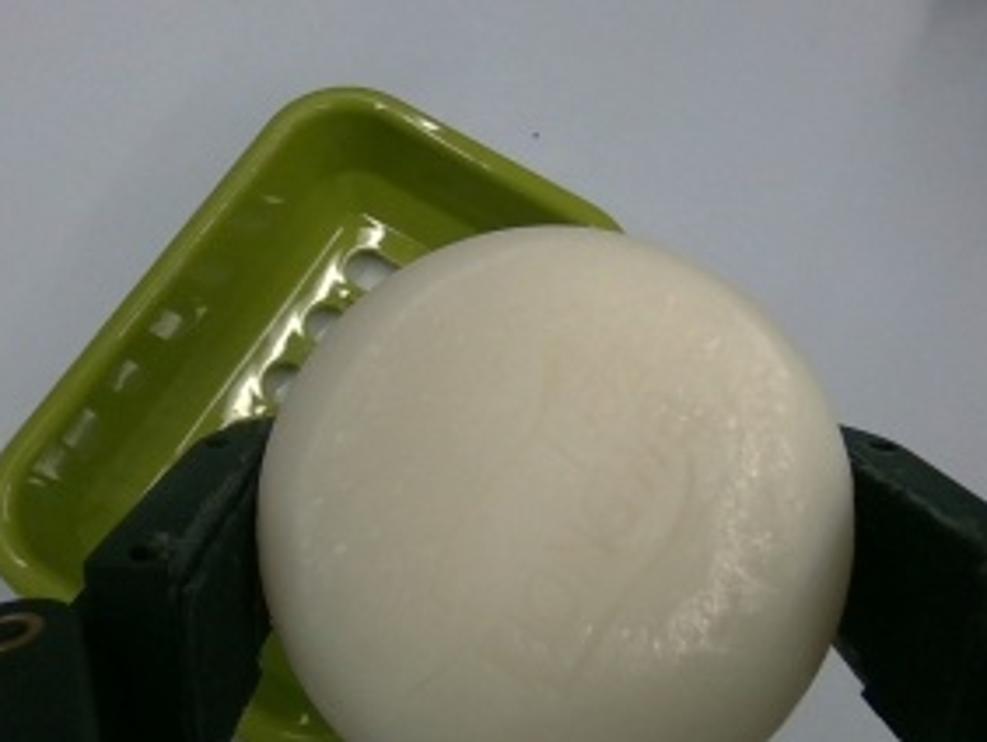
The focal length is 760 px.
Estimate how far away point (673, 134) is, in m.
0.221
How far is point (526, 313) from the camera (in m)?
0.078
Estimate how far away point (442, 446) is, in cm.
7.5
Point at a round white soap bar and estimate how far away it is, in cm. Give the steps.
Position in the image: (558, 533)
Edges: (292, 398), (818, 661)
Size in the image = √((818 − 292)² + (661 − 398)²) = 588 px
Actual size ≈ 5.9 cm
Distance = focal length × actual size ÷ size in the image = 760 × 5.9 ÷ 588 = 7.6 cm
